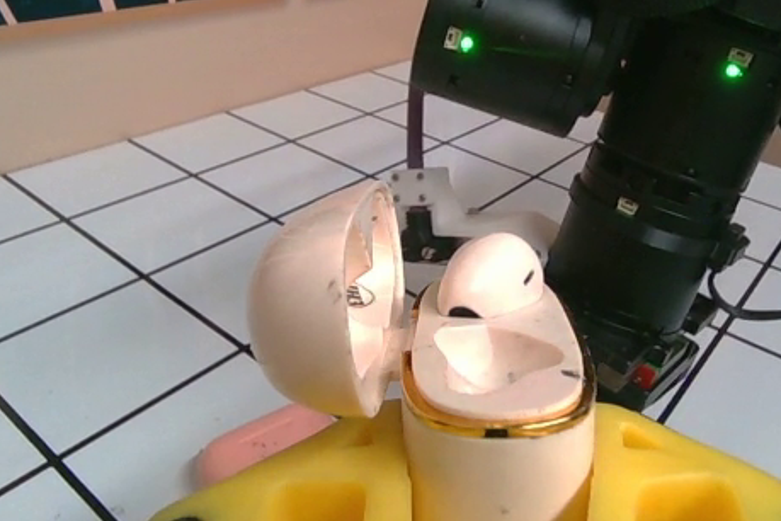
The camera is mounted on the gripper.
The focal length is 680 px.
[request] If you stood behind the lens, would the earbud near column 494, row 278 be on your right compared to the lid near column 329, row 283?
[reply] yes
[request] If the image were spun half a turn in its own plane, would the lid near column 329, row 283 lie to the right or left of the earbud near column 494, row 278?
[reply] right
